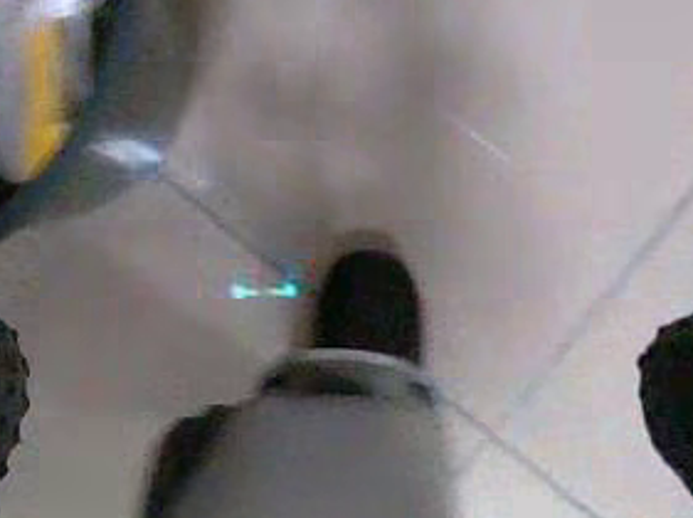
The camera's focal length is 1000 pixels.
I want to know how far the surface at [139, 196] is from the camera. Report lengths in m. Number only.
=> 0.609
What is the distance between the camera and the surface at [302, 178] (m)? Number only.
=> 0.606
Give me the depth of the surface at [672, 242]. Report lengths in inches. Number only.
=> 23.7
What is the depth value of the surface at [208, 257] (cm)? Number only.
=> 61.1
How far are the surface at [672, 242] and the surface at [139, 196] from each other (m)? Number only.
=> 0.322
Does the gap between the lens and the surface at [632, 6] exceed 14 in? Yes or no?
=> Yes
